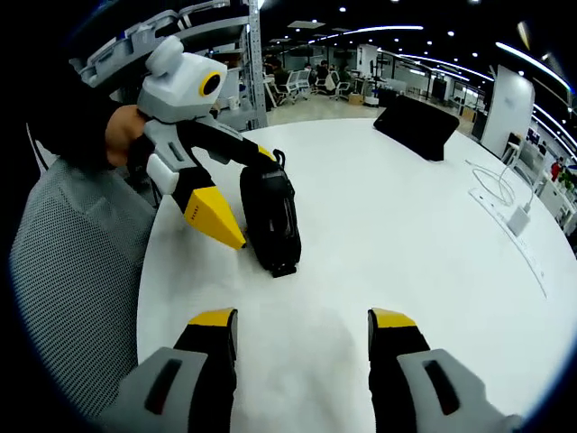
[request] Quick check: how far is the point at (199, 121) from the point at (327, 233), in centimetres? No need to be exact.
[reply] 19 cm.
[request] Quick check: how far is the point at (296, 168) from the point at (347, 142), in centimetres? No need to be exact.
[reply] 17 cm.
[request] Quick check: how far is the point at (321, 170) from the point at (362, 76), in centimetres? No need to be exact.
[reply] 530 cm.
